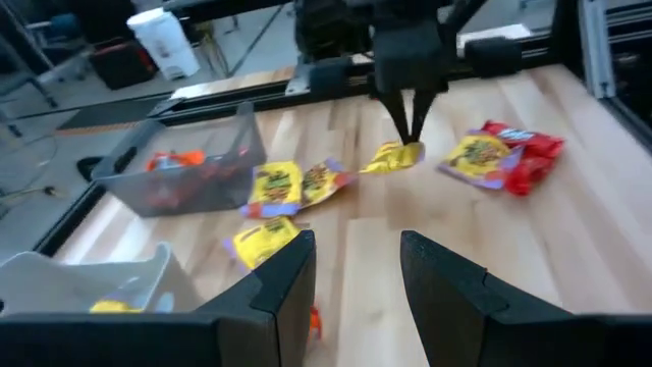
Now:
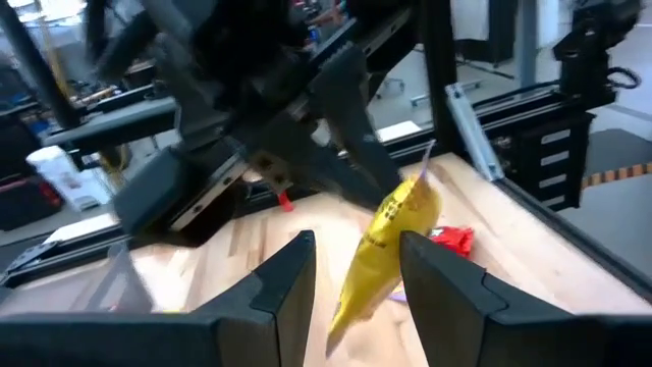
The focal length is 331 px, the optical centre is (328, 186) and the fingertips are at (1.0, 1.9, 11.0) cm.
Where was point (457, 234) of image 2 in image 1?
[548, 141]
